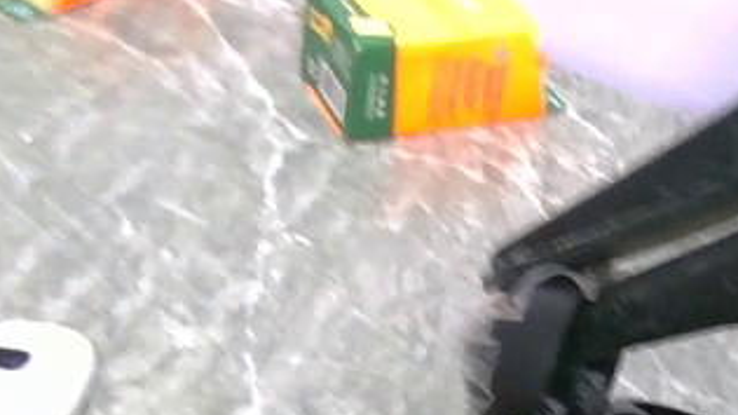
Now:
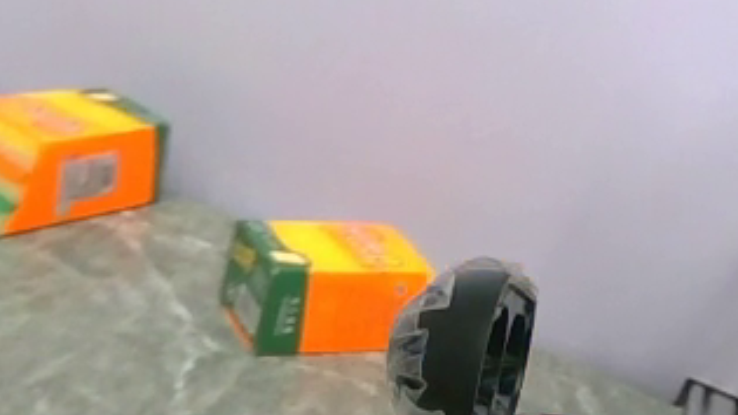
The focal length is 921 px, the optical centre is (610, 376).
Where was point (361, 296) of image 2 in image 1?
[459, 66]
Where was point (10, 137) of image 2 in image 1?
out of view
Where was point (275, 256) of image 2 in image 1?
[355, 26]
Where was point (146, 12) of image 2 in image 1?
out of view
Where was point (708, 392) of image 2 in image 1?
out of view
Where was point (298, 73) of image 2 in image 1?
out of view
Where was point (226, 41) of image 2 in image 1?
out of view
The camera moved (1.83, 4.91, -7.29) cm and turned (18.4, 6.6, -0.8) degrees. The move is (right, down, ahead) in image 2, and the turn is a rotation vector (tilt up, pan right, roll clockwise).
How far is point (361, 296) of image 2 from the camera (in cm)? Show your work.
Match in image 1: (459, 66)
Lens distortion: small
Corrected for the turn = (459, 66) rotated by (-18.4, -6.6, 0.8) degrees = (360, 367)
Shift in y = 367 − 296 = 71 px
Pixels from centre = 367 − 376 = -9 px
Depth = (focal length × move down − pixels from centre × move ahead) / shift = (921 × 4.91 − (-9) × (-7.29)) / 71 = (4522.11 − 65.61) / 71 = 4456.5 / 71 = 62.8 cm
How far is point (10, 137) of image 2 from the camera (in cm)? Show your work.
Match in image 1: out of view, so can't triangulate
Estimated depth ≈ 61.4 cm
